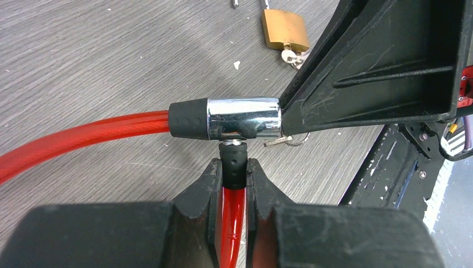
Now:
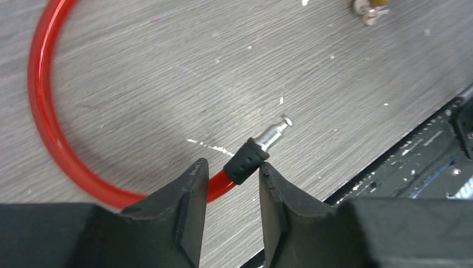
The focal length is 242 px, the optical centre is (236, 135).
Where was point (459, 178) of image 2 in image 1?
[428, 180]
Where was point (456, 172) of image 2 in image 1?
[423, 175]
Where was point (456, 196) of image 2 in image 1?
[432, 197]
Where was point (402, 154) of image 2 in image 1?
[370, 174]
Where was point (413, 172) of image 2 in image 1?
[386, 188]
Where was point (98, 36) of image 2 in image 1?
hidden
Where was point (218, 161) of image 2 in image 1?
hidden
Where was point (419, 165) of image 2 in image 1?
[389, 180]
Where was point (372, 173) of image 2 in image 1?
[350, 202]
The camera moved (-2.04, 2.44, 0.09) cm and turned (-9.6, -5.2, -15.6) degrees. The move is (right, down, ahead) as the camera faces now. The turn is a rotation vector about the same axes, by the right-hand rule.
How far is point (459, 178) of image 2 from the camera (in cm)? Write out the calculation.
Same point in image 1: (428, 180)
Lens distortion: small
With the camera's turn undone = (428, 180) rotated by (9.6, 5.2, 15.6) degrees = (443, 196)
Shift in y = 196 - 178 = 18 px
Pixels from centre = 196 - 135 = 61 px
Depth = (focal length * move down - pixels from centre * move ahead) / shift = (242 * 2.44 - 61 * 0.09) / 18 = (590.48 - 5.49) / 18 = 584.99 / 18 = 32.5 cm
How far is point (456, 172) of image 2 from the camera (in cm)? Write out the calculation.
Same point in image 1: (423, 175)
Lens distortion: small
With the camera's turn undone = (423, 175) rotated by (9.6, 5.2, 15.6) degrees = (440, 190)
Shift in y = 190 - 172 = 18 px
Pixels from centre = 190 - 135 = 55 px
Depth = (focal length * move down - pixels from centre * move ahead) / shift = (242 * 2.44 - 55 * 0.09) / 18 = (590.48 - 4.95) / 18 = 585.53 / 18 = 32.5 cm
